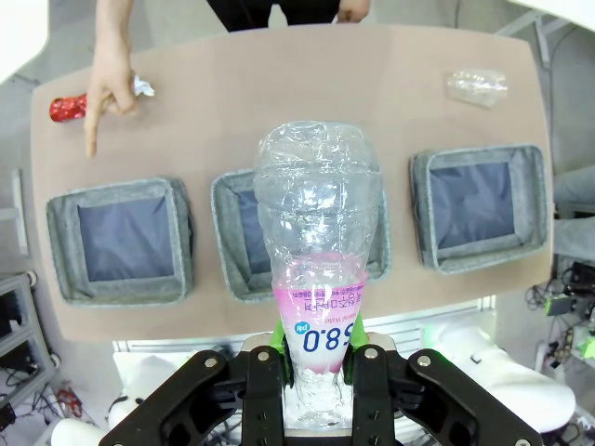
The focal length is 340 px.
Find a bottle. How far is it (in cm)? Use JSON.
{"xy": [317, 172], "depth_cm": 10.5}
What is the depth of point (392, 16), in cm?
139.7
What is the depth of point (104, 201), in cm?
59.9
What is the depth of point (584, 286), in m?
1.416
